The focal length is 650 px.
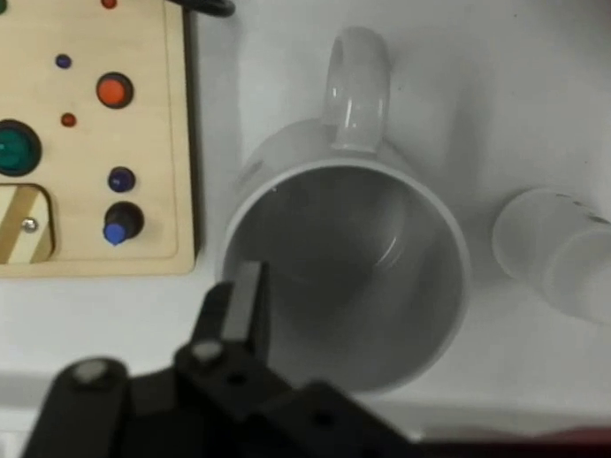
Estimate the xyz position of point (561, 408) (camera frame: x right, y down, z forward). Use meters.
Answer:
(0.129, 0.091, 0.326)

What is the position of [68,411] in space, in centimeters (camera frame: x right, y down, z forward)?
(-3.6, 2.7, 9.9)

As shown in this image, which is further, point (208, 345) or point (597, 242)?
point (597, 242)

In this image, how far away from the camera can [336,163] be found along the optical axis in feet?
0.650

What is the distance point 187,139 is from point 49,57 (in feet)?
0.195

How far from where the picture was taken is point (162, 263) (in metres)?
0.270

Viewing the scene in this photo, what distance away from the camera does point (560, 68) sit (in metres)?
0.280

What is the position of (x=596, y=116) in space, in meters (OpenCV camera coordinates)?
(0.130, -0.050, 0.286)

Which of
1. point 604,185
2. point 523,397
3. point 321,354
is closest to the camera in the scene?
point 321,354

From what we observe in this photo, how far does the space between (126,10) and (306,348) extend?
0.143 m

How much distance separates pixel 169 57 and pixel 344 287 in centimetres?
12.5

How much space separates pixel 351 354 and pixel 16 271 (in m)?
0.144

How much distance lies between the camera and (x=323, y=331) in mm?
253

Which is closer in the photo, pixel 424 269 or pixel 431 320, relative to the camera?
pixel 431 320

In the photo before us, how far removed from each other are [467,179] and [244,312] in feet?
0.614

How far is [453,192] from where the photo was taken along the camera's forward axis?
29.4cm

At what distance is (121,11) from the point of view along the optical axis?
9.64 inches

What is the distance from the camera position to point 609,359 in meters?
0.318

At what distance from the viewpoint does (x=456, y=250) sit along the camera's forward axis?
20.3cm

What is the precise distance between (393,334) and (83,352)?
160 mm

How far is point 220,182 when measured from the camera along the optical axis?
291 millimetres

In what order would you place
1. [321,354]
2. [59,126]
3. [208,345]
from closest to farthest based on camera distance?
[208,345] < [321,354] < [59,126]

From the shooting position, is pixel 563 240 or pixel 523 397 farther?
pixel 523 397
